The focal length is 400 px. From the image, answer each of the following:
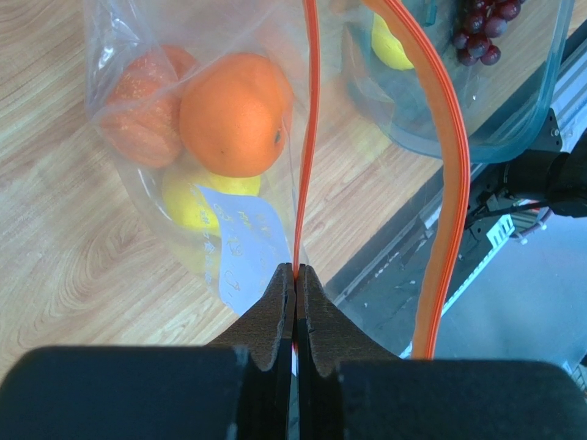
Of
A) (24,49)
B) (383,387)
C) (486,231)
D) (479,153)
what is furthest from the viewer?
(486,231)

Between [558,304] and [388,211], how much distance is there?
0.428 m

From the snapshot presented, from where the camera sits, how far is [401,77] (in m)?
0.392

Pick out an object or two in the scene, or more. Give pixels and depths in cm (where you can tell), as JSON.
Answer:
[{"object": "yellow fruit", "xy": [195, 197]}, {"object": "small pumpkin", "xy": [145, 110], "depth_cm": 25.1}, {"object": "orange-red zipper", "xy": [307, 138]}]

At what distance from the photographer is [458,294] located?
0.519 meters

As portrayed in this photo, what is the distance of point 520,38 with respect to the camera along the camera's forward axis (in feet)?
1.570

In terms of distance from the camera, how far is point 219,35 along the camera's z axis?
32.0 centimetres

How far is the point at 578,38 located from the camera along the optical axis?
54.5 cm

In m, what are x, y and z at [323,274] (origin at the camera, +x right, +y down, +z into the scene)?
(0.031, 0.058, 0.418)

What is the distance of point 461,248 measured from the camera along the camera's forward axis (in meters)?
0.499

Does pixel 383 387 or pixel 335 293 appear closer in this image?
pixel 383 387

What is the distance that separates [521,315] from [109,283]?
58.5 cm

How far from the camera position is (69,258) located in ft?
0.995

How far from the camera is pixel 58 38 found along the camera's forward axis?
0.272m

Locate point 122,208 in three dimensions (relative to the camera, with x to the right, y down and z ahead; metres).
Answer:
(-0.135, -0.009, 0.314)

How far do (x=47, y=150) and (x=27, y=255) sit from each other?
3.07 inches

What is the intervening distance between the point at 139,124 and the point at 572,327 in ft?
2.568

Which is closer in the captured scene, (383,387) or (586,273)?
(383,387)
